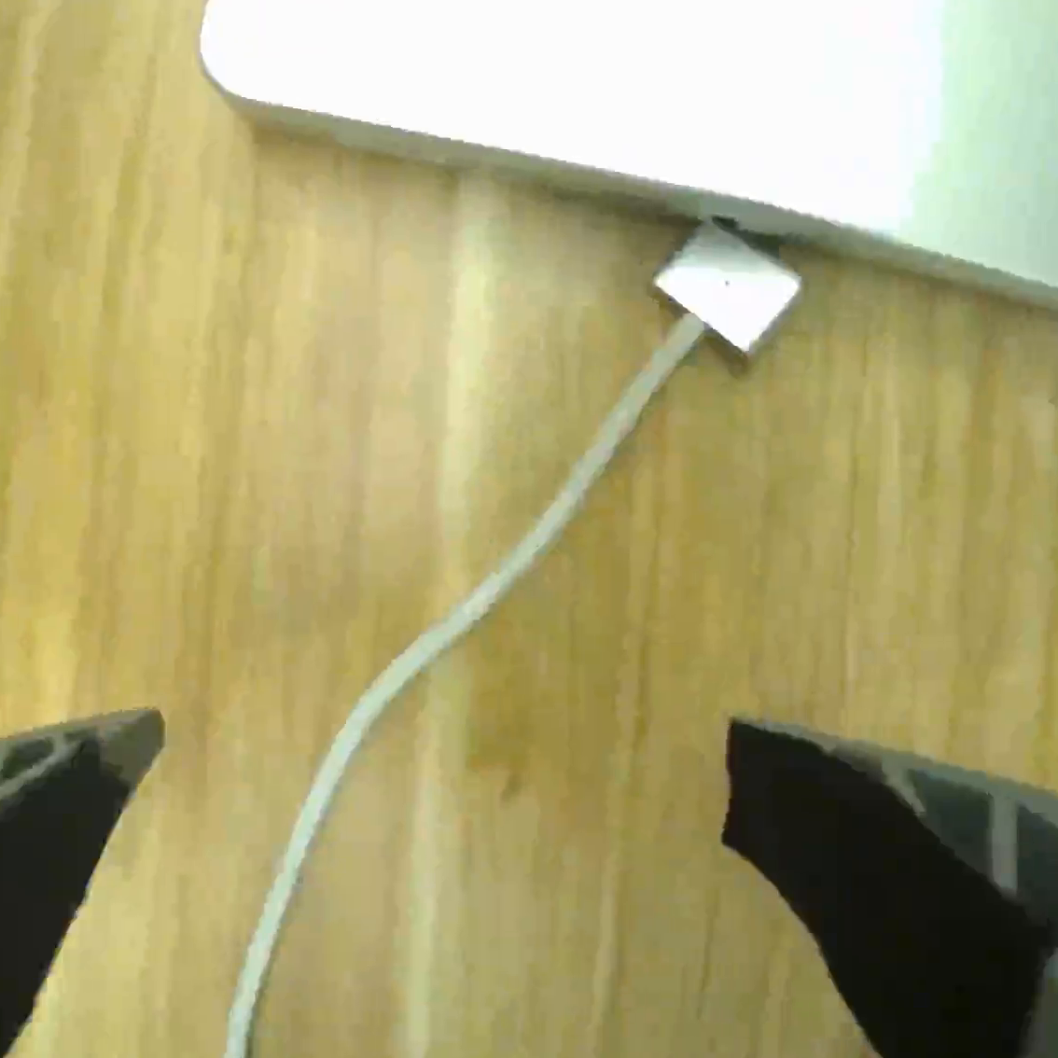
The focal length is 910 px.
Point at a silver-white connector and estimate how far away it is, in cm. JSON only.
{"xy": [719, 278], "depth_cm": 12.3}
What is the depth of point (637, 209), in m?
0.128
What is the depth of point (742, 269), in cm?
12.2
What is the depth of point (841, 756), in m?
0.088
